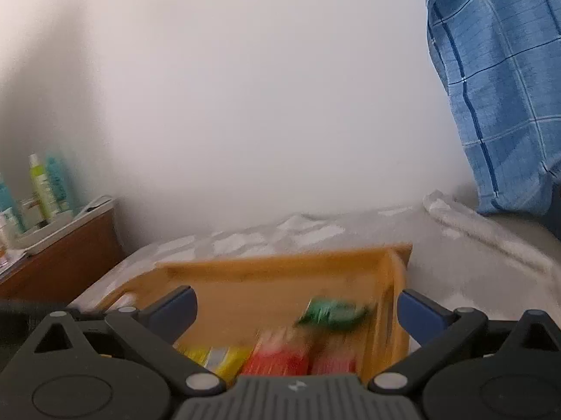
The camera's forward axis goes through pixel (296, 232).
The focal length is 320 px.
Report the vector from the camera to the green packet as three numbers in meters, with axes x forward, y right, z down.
0.265, 0.026, 0.087

